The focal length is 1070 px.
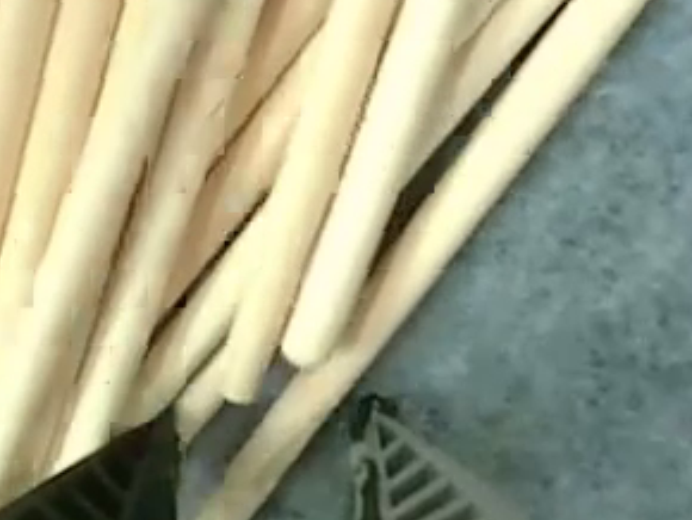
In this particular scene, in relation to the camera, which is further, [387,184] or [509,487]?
[509,487]

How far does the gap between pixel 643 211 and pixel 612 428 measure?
0.088ft

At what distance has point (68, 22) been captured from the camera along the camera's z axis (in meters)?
0.102

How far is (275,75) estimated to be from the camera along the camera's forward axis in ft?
0.352

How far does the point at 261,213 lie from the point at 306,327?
1.3 centimetres

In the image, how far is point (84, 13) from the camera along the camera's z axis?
102mm

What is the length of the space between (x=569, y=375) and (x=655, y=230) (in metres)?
0.019

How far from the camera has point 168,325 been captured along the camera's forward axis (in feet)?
0.391

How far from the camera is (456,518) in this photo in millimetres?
106

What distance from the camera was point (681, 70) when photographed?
11.2cm

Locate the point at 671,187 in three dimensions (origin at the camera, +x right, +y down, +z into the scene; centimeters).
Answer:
(3.3, -0.8, 11.7)

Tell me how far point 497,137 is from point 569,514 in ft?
0.163

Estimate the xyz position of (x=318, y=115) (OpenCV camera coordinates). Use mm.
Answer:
(-3, -14, 106)

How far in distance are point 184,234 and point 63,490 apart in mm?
29

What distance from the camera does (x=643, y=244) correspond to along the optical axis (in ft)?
0.391

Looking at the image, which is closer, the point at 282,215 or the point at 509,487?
the point at 282,215

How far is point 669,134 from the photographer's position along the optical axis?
0.114 metres

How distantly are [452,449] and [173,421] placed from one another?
0.033m

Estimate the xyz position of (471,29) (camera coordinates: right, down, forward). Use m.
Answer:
(0.012, -0.022, 0.105)

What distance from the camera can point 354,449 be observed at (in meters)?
0.124
